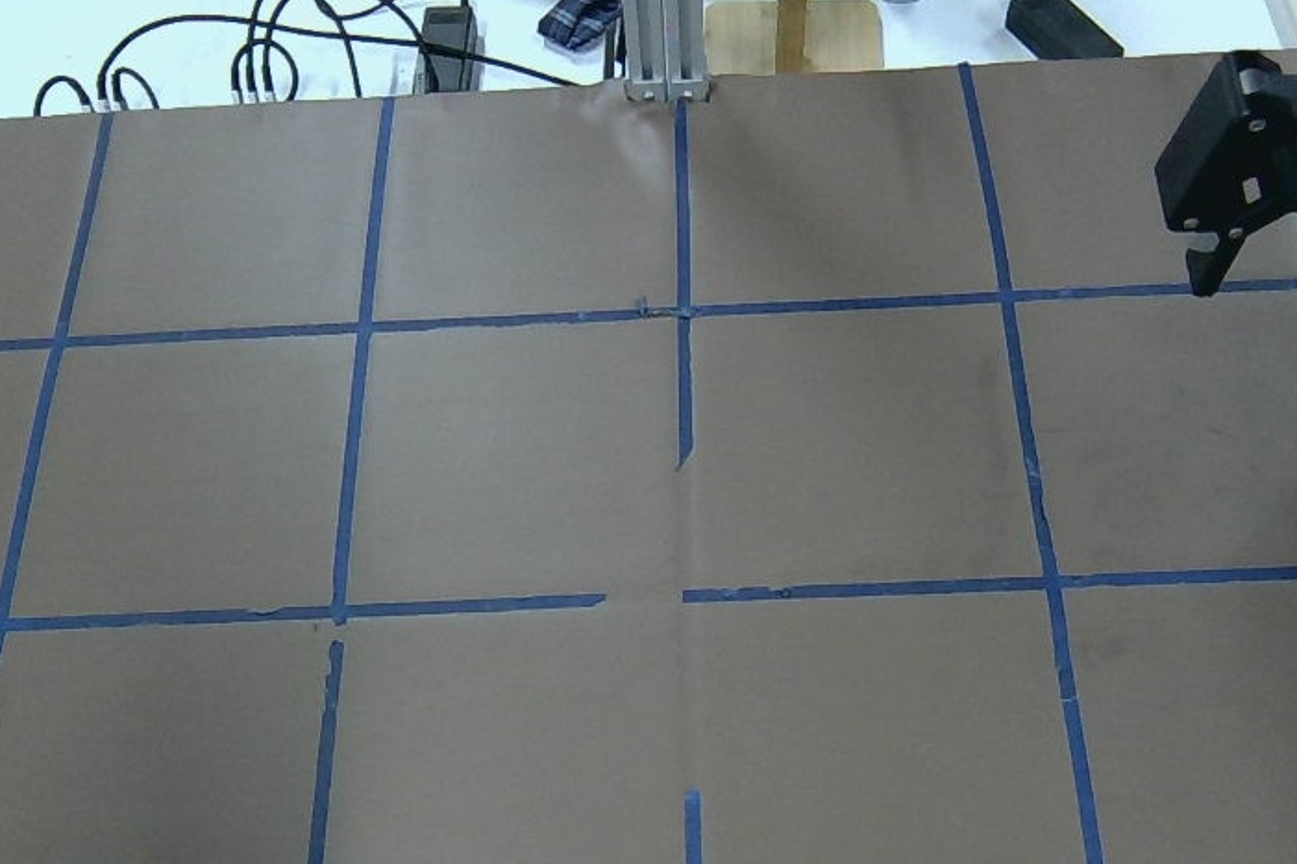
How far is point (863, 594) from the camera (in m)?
0.88
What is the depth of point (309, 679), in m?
0.87
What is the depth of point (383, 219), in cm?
103.5
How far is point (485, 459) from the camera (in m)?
0.94
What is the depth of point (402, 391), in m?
0.97
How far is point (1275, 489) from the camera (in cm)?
89.4
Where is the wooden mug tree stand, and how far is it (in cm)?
(792, 32), 114.1 cm
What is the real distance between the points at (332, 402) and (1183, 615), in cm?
62.3
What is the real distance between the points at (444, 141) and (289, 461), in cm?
31.8
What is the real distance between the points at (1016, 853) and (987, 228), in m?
0.49
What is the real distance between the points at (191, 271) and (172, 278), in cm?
1.6
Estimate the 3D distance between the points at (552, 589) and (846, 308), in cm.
31.6
